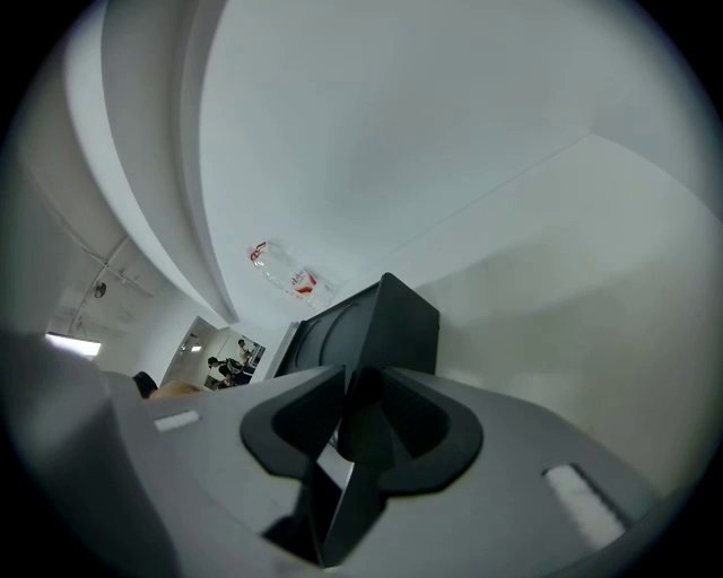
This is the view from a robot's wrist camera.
Q: Which is nearer in depth, the box near (380, 329) or point (427, 198)? Reply in plain English.
A: Between the box near (380, 329) and point (427, 198), the one that comes first in depth is the box near (380, 329).
Q: Check whether the distance from the camera to point (459, 324) exceeds 7 cm. (Y/N)
A: Y
Q: Need to know the nearer one: point (262, 228) or point (227, 242). Reply in plain English.
A: Looking at point (262, 228) and point (227, 242), what sits nearer the lens is point (262, 228).
Q: At what distance from the camera does point (402, 165) appear in centimeters? Reply in plain English.
A: The range from the camera to point (402, 165) is 22.5 cm.
Q: Pick the nearer of point (329, 290) and point (371, 154). Reply in plain English.
A: In the comparison between point (329, 290) and point (371, 154), the closer to the camera is point (371, 154).
